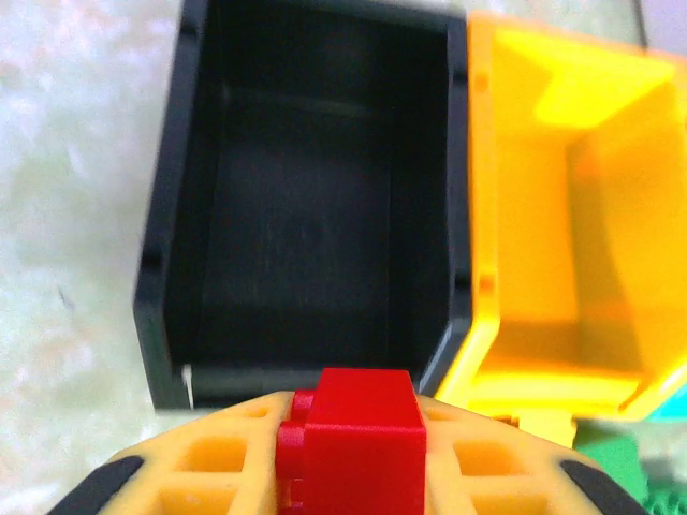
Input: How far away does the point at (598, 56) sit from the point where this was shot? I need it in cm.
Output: 20
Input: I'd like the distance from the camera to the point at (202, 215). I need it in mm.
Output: 195
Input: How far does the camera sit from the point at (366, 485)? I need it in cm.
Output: 6
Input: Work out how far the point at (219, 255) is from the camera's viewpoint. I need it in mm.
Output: 220
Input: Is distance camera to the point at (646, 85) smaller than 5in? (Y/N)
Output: N
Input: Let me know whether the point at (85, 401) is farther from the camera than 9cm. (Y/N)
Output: Y
